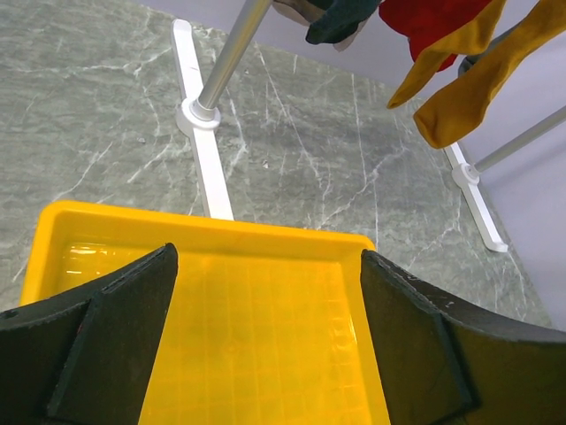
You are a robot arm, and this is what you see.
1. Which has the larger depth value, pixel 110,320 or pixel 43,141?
pixel 43,141
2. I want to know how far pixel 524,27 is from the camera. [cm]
37.9
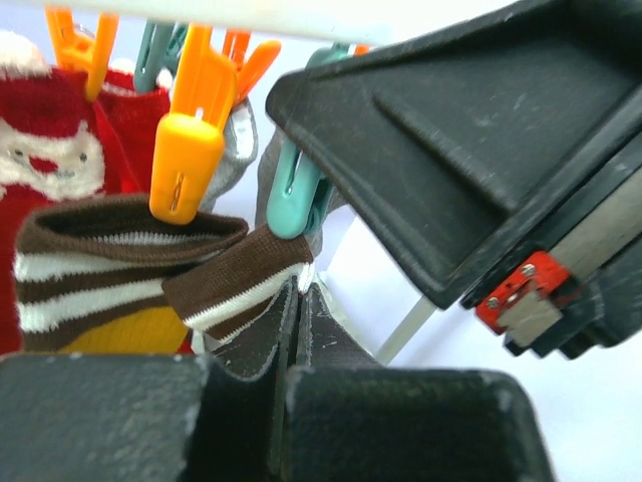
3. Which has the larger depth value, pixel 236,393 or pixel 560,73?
pixel 560,73
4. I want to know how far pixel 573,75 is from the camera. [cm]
7.6
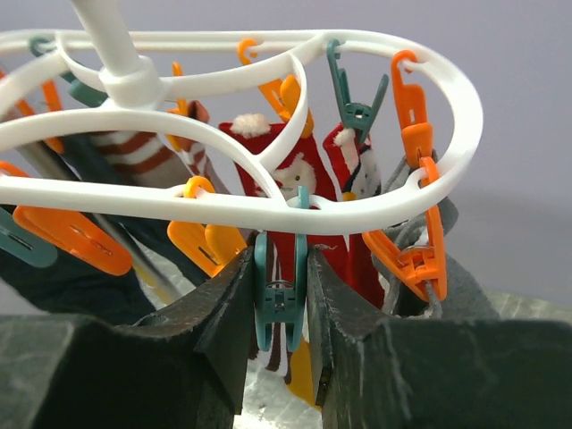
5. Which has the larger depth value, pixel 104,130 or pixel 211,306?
pixel 104,130
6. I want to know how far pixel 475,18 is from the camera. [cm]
33.2
